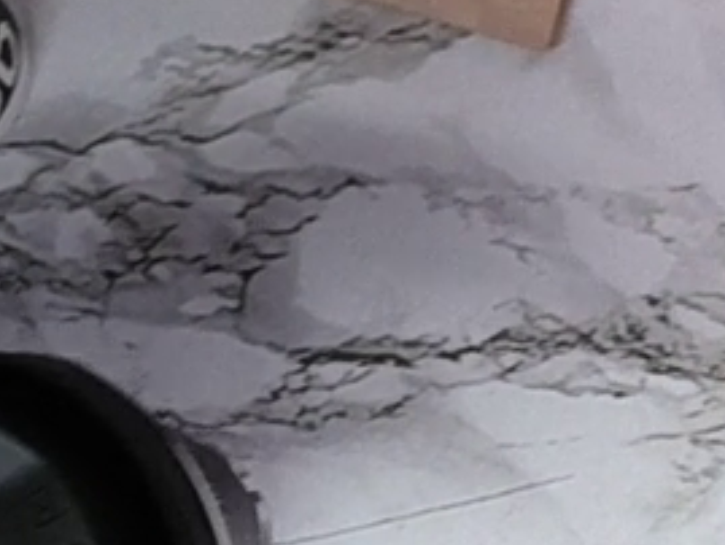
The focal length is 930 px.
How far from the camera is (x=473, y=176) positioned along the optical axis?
10.35 inches

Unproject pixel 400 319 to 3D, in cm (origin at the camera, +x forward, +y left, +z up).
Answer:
(25.8, -1.0, -1.3)

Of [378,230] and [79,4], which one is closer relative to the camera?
[378,230]

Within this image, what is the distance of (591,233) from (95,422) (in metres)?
0.158

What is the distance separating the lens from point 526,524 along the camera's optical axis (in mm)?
244

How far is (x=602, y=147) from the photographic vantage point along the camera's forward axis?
0.853 ft

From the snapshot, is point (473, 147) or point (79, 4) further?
point (79, 4)

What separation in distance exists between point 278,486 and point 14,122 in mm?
141

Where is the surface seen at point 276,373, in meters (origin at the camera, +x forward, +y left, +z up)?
(0.259, 0.024, -0.028)

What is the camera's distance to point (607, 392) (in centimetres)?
24.8

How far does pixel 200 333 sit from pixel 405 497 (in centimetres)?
7.4

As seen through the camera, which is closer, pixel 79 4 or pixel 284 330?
pixel 284 330

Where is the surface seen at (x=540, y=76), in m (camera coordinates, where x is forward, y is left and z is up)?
(0.266, -0.053, 0.055)

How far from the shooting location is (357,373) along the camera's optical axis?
0.842 feet

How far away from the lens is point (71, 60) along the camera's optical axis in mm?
283

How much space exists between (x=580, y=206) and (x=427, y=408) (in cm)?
7.0

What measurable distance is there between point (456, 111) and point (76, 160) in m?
0.117

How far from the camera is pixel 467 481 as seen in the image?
24.8cm

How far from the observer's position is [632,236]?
0.836 ft

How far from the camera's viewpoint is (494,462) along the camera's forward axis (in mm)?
248

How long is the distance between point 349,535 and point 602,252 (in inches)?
4.05
